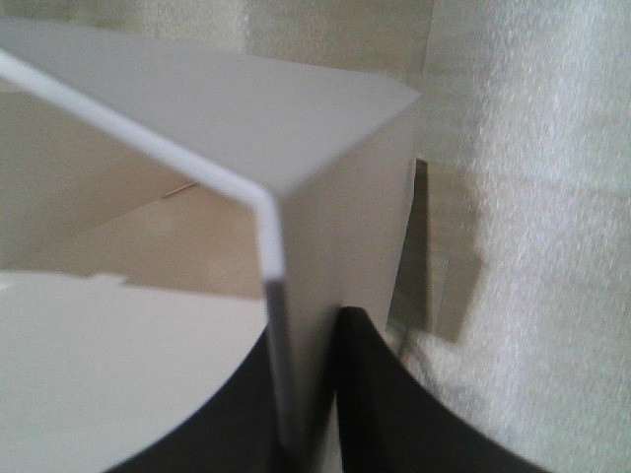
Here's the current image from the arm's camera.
What distance separates the point at pixel [297, 247] from the camera in centimeters? -> That's 7.7 cm.
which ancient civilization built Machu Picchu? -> the Inca
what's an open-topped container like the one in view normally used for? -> holding or storing things
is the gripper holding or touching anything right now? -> The dark gripper at the bottom seems to be up against a thin white panel, but it's too blurry to tell if it's gripping it.
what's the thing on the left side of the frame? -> It looks like an open white box or bin with thin walls.
